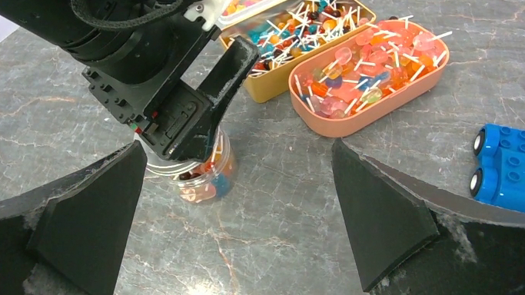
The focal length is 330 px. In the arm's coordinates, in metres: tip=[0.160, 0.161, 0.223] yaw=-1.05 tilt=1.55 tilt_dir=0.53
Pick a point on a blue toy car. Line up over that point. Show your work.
Blue toy car: at (514, 152)
Where the gripper would land: (282, 265)
Gap right in the picture ≈ 0.226 m
Gap up in the picture ≈ 0.081 m
Picture right, in the arm's axes = (cos(yaw), sin(yaw)) = (cos(-1.05), sin(-1.05)) = (0.498, -0.867)
Picture up, in the arm's axes = (-sin(yaw), cos(yaw)) = (0.867, 0.498)
Move = gap right × picture right + gap up × picture up = 0.226 × (0.498, -0.867) + 0.081 × (0.867, 0.498) = (0.183, -0.156) m
Goal = tip + move = (0.160, 0.161) + (0.183, -0.156) = (0.343, 0.005) m
Length of the move = √(0.183² + (-0.156)²) = 0.240 m
Lined up before moving (within 0.02 m)? 0.240 ≥ 0.02, so no
